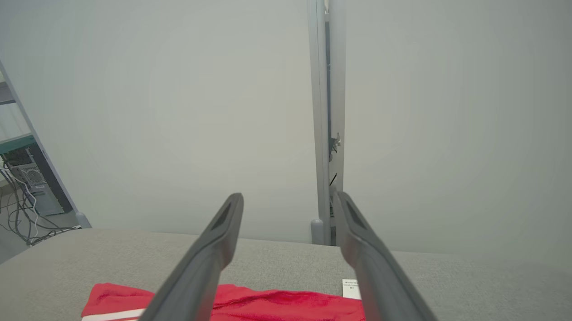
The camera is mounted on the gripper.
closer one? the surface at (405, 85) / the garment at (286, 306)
garment at (286, 306)
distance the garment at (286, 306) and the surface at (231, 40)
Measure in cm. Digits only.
54.4
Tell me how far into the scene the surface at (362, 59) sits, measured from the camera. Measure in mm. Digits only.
491
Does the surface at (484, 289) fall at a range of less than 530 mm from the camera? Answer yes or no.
Yes.
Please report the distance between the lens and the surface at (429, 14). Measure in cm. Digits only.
43.7
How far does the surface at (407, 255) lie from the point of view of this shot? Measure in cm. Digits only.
35.5
